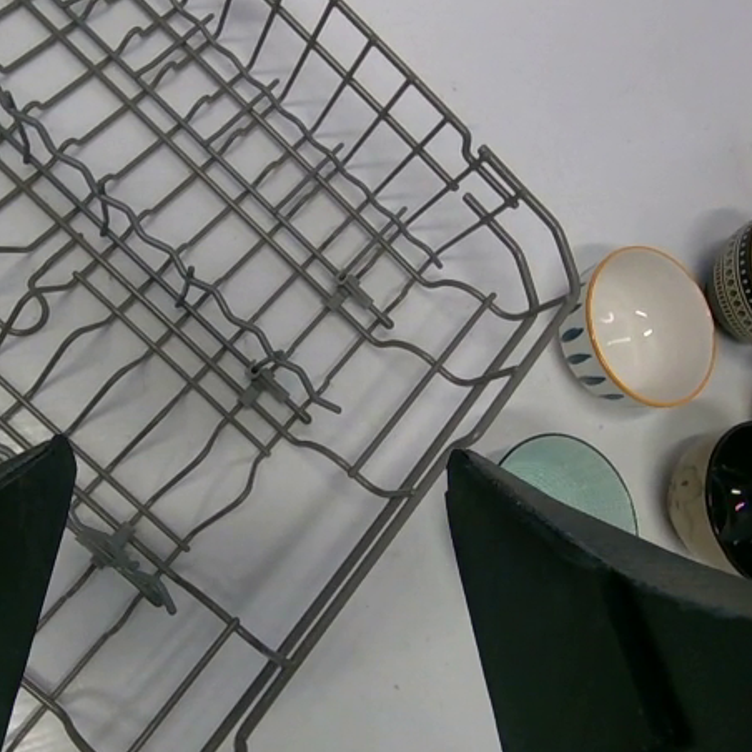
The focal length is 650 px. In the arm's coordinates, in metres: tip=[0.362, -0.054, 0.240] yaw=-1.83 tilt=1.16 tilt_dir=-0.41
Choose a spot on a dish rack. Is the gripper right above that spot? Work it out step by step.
Dish rack: pixel (162, 222)
Where the gripper would land: (143, 510)
Gap right in the image ≈ 0.000 m
Gap up in the image ≈ 0.171 m
Image right, in the arm's axes = (cos(yaw), sin(yaw)) = (cos(-1.83), sin(-1.83)) = (-0.256, -0.967)
Image up, in the arm's axes = (-sin(yaw), cos(yaw)) = (0.967, -0.256)
Move = gap right * image right + gap up * image up = 0.000 * (-0.256, -0.967) + 0.171 * (0.967, -0.256) = (0.165, -0.044) m
Goal = tip + move = (0.362, -0.054) + (0.165, -0.044) = (0.527, -0.098) m
Distance to move = sqrt(0.165^2 + (-0.044)^2) = 0.171 m
Lined up (within 0.02 m)? 0.171 >= 0.02, so no
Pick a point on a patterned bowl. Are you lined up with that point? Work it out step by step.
Patterned bowl: pixel (639, 333)
Where the gripper would land: (143, 510)
Gap right in the image ≈ 0.358 m
Gap up in the image ≈ 0.139 m
Image right, in the arm's axes = (cos(yaw), sin(yaw)) = (cos(-1.83), sin(-1.83)) = (-0.256, -0.967)
Image up, in the arm's axes = (-sin(yaw), cos(yaw)) = (0.967, -0.256)
Move = gap right * image right + gap up * image up = 0.358 * (-0.256, -0.967) + 0.139 * (0.967, -0.256) = (0.043, -0.382) m
Goal = tip + move = (0.362, -0.054) + (0.043, -0.382) = (0.405, -0.436) m
Distance to move = sqrt(0.043^2 + (-0.382)^2) = 0.384 m
Lined up (within 0.02 m)? 0.384 >= 0.02, so no
